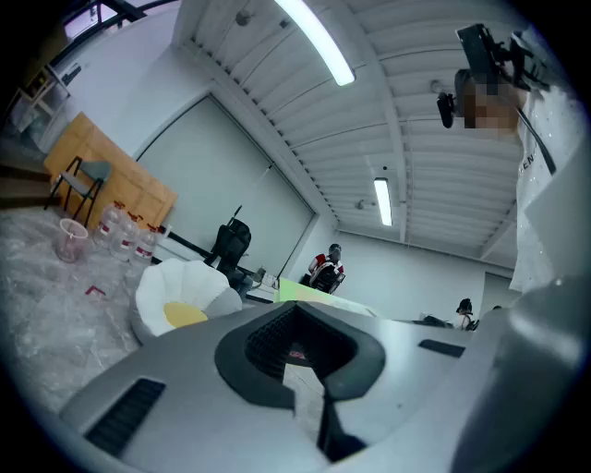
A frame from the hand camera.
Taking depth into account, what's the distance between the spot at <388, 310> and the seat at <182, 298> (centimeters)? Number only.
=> 354.5
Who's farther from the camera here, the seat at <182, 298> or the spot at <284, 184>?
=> spot at <284, 184>
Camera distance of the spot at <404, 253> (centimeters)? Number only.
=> 289.7
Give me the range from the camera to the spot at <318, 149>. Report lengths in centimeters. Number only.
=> 222.8
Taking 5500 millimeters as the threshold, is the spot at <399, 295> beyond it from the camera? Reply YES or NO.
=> NO
